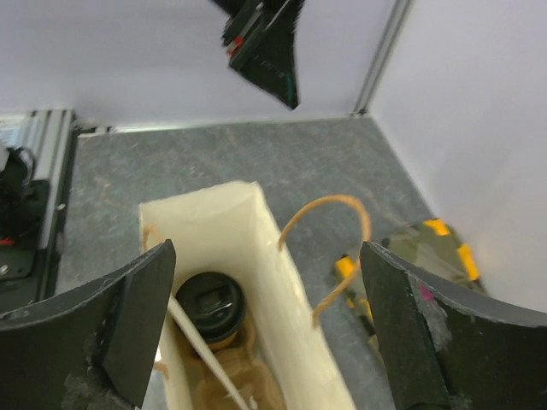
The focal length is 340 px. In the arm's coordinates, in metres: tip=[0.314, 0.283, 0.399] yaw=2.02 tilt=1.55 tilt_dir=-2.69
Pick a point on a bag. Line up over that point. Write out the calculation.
Bag: at (220, 228)
Spot straight below the gripper: (225, 396)
Error right in the image: about -0.025 m
Error up in the image: about 0.124 m
Image right, in the arm's axes = (cos(yaw), sin(yaw)) = (cos(2.02), sin(2.02)) = (-0.434, 0.901)
Image up, in the arm's axes = (-sin(yaw), cos(yaw)) = (-0.901, -0.434)
Move = error right * image right + error up * image up = -0.025 * (-0.434, 0.901) + 0.124 * (-0.901, -0.434) = (-0.101, -0.076) m
New position = tip + move = (0.314, 0.283) + (-0.101, -0.076) = (0.213, 0.207) m
Distance to move = sqrt((-0.101)^2 + (-0.076)^2) = 0.126 m
Lined up before moving (within 0.02 m)? 0.126 >= 0.02, so no
